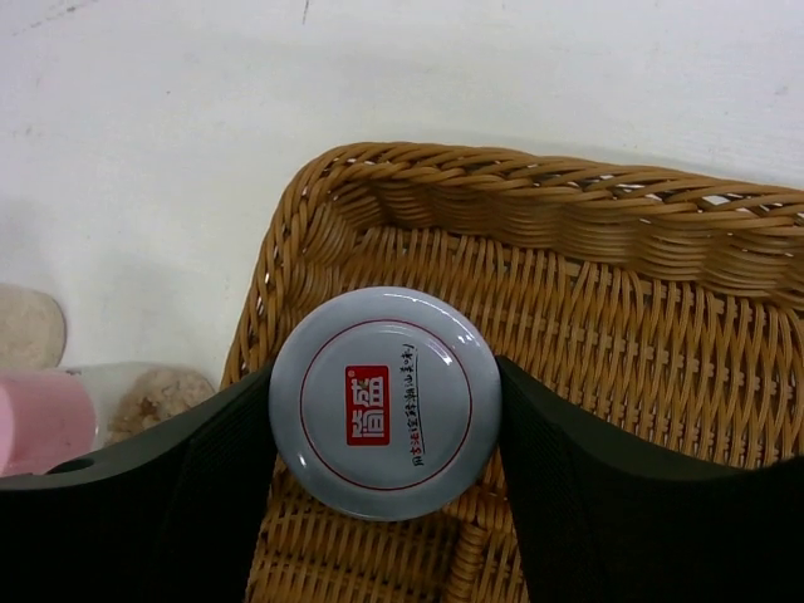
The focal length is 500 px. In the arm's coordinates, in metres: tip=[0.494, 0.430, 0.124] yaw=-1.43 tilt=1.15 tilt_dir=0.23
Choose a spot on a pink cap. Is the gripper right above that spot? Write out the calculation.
Pink cap: pixel (45, 405)
Spot straight below the gripper: (387, 369)
Offset right in the image ≈ -0.119 m
Offset up in the image ≈ -0.007 m
Image right, in the arm's axes = (cos(yaw), sin(yaw)) = (cos(-1.43), sin(-1.43)) = (0.140, -0.990)
Image up, in the arm's axes = (-sin(yaw), cos(yaw)) = (0.990, 0.140)
Move = offset right · image right + offset up · image up = -0.119 · (0.140, -0.990) + (-0.007) · (0.990, 0.140) = (-0.024, 0.117) m
Target = tip + move = (0.494, 0.430) + (-0.024, 0.117) = (0.470, 0.547) m
Length of the move = √((-0.024)² + 0.117²) = 0.119 m
Lined up (within 0.02 m)? 0.119 ≥ 0.02, so no
